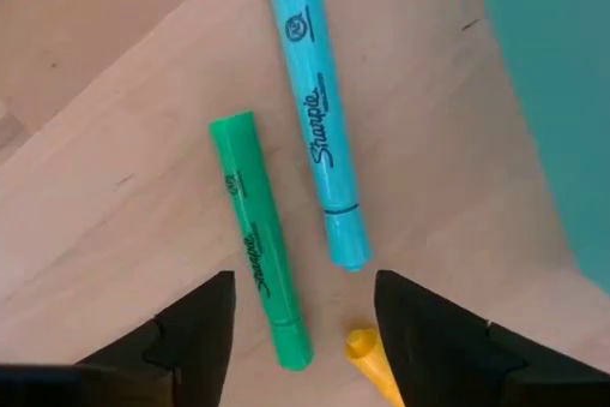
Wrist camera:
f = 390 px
**For a two-finger grasp, how wide is the green marker at pixel (x=260, y=270)? Roughly is fine.**
17mm.

**What's the straight distance from the green marker at pixel (x=260, y=270) over to the teal marker at pixel (x=320, y=132)? Roughly is fine.**
66mm.

**Looking at this photo, what's the depth of the teal marker at pixel (x=320, y=132)? Roughly is fine.**
152mm.

